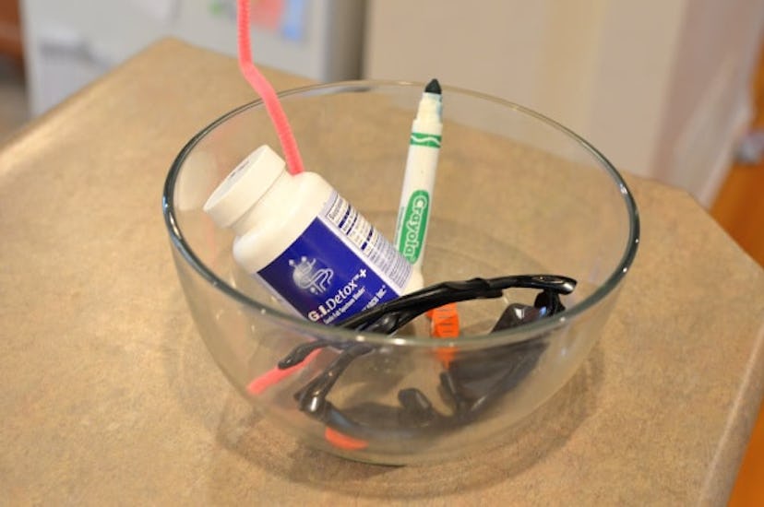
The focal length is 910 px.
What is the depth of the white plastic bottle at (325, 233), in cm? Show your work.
Edge pixels: (242, 161), (385, 302)
True size across the line of sight ≈ 9.9 cm
Size in the image = √((385 - 242)² + (302 - 161)²) = 201 px
Distance = focal length × true size / size in the image = 910 × 9.9 / 201 = 44.8 cm
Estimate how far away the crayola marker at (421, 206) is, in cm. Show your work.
Edge pixels: (425, 86), (444, 338)
True size across the line of sight ≈ 15.3 cm
Size in the image = √((444 - 425)² + (338 - 86)²) = 253 px
Distance = focal length × true size / size in the image = 910 × 15.3 / 253 = 55.0 cm
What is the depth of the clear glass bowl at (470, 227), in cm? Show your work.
Edge pixels: (168, 236), (640, 236)
True size across the line of sight ≈ 27.2 cm
Size in the image = 640 - 168 = 472 px
Distance = focal length × true size / size in the image = 910 × 27.2 / 472 = 52.4 cm
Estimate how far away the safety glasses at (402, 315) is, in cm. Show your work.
Edge pixels: (301, 409), (571, 278)
True size across the line of sight ≈ 13.8 cm
Size in the image = √((571 - 301)² + (409 - 278)²) = 300 px
Distance = focal length × true size / size in the image = 910 × 13.8 / 300 = 41.9 cm
